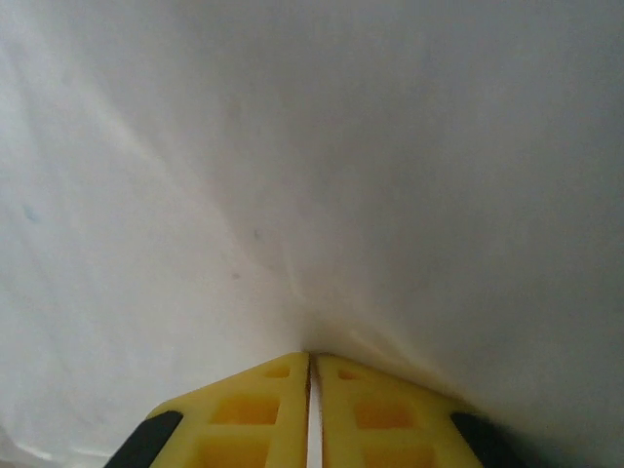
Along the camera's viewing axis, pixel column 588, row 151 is 2 inches out.
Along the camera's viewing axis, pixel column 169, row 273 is 4 inches out.
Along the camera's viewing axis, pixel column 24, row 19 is 3 inches out.
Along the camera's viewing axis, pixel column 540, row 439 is 3 inches out.
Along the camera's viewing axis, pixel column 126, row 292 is 4 inches out.
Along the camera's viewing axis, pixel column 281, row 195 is 3 inches out.
